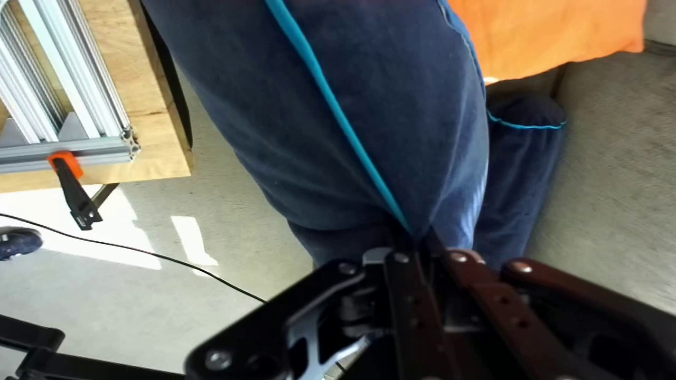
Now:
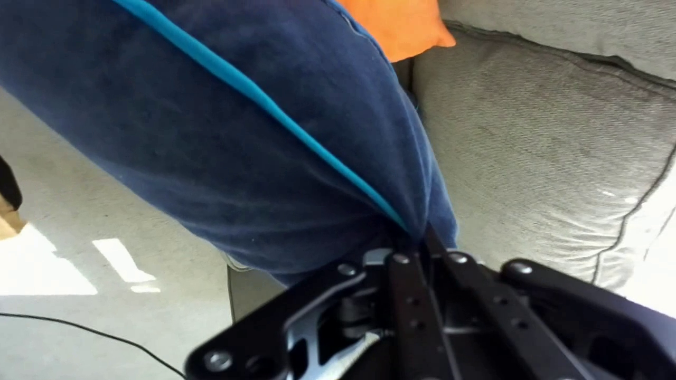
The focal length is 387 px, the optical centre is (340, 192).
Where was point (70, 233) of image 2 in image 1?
[154, 204]
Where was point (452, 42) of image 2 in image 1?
[640, 50]
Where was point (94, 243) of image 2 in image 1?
[172, 218]
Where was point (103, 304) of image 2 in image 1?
[162, 281]
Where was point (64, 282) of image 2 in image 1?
[134, 252]
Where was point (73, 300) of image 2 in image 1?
[137, 271]
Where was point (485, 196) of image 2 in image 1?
[639, 217]
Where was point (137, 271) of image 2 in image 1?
[203, 254]
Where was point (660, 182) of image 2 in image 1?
out of view
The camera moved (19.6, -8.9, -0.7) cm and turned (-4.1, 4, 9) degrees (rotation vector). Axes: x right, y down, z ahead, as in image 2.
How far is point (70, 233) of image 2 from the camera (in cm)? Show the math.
Match in image 1: (154, 204)
Lens distortion: small
With the camera's turn undone = (154, 204) rotated by (4.1, -4, -9) degrees = (122, 208)
Parallax in x = 122 - 70 = 52 px
Pixels from centre = 122 - 340 = -218 px
Depth = (focal length * move right - pixels from centre * move ahead) / parallax = (387 * 19.6 - (-218) * (-0.7)) / 52 = (7585.2 - 152.6) / 52 = 7432.6 / 52 = 142.9 cm
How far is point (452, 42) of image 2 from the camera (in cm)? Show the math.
Match in image 1: (640, 50)
Lens distortion: small
With the camera's turn undone = (640, 50) rotated by (4.1, -4, -9) degrees = (581, -17)
Parallax in x = 581 - 452 = 129 px
Pixels from centre = 581 - 340 = 241 px
Depth = (focal length * move right - pixels from centre * move ahead) / parallax = (387 * 19.6 - 241 * (-0.7)) / 129 = (7585.2 - (-168.7)) / 129 = 7753.9 / 129 = 60.1 cm
